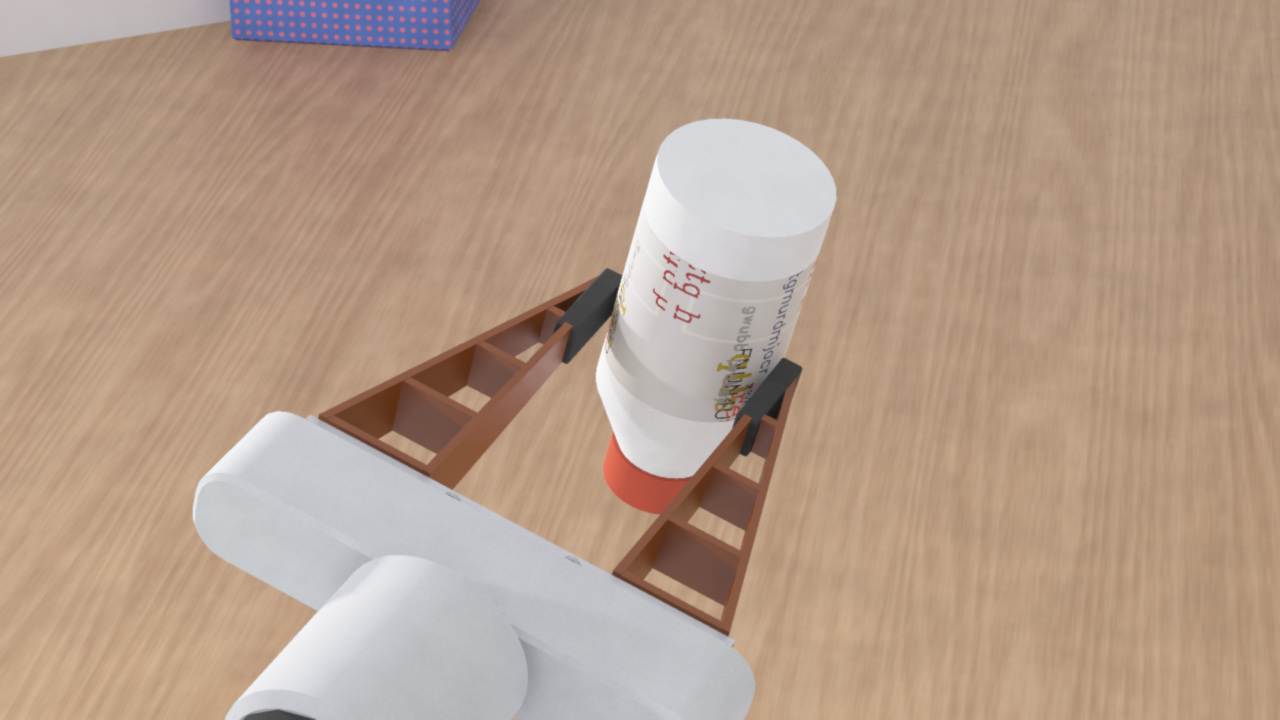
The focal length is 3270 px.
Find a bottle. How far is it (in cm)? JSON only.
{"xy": [706, 297], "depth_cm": 84.5}
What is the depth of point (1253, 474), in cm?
257.5
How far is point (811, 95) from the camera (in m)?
3.286
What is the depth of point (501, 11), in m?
3.504
